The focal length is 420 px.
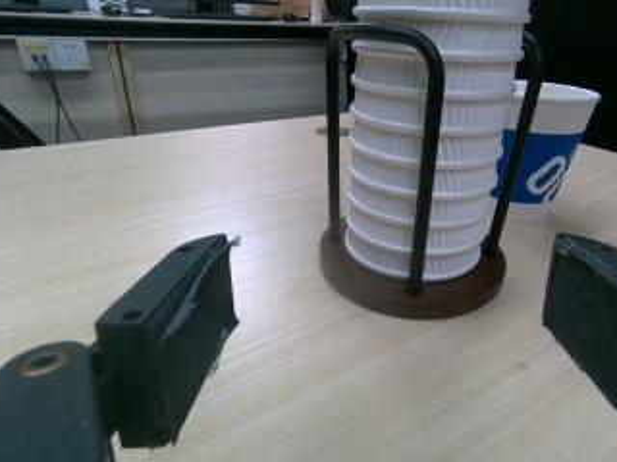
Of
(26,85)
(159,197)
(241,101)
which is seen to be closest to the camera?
(159,197)

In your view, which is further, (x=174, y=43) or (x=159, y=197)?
(x=174, y=43)

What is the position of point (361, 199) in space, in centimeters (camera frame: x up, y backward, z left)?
(1.6, -20.9, -2.7)

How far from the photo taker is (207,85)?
1600mm

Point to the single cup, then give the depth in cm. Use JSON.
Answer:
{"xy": [546, 153], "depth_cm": 26.3}

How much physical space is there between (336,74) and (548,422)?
0.579 ft

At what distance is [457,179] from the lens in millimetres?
185

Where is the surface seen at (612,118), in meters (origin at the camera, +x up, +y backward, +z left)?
(0.172, -0.593, -0.463)

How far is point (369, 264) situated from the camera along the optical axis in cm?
21.7

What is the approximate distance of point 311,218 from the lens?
0.301 meters

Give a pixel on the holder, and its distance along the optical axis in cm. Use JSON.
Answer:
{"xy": [417, 283], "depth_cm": 19.7}

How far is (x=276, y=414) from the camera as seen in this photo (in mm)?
156

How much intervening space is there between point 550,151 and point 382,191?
0.146 m

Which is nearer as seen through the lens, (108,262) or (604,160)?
(108,262)

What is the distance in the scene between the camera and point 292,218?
30.1 cm

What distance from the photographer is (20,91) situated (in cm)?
133.0

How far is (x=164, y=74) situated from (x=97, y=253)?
56.17 inches

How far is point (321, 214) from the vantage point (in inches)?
12.08

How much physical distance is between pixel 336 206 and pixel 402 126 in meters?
0.074
